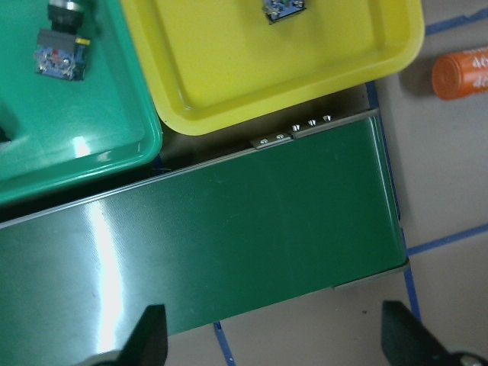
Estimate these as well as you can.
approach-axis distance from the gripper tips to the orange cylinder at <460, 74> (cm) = 18.6
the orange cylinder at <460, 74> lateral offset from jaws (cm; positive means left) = -18.8
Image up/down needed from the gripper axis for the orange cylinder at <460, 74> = up
